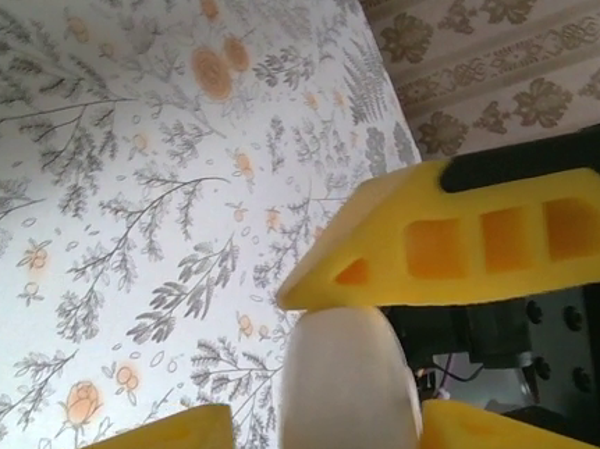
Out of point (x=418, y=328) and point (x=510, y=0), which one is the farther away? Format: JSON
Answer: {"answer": "point (x=510, y=0)"}
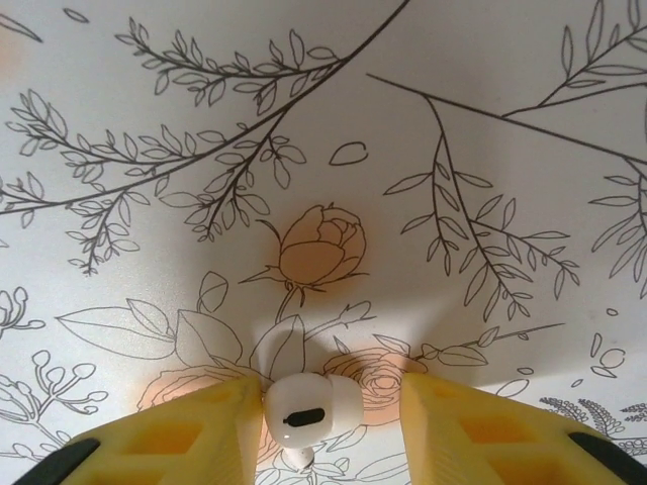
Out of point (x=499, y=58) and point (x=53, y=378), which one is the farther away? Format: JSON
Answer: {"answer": "point (x=53, y=378)"}
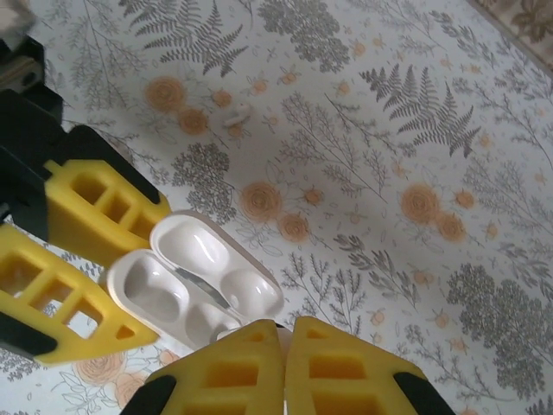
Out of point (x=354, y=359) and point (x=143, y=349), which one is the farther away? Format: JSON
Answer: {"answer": "point (x=143, y=349)"}
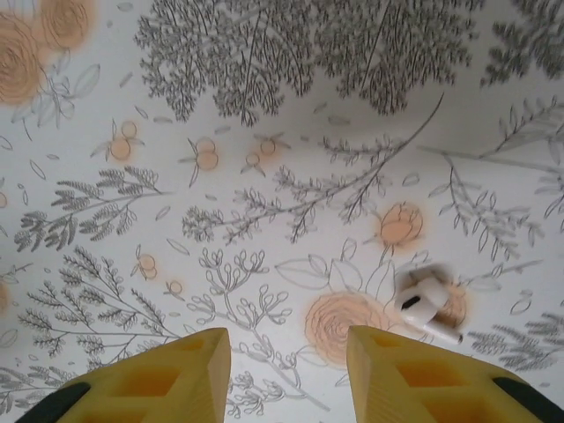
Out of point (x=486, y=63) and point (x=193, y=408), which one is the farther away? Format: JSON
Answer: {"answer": "point (x=486, y=63)"}
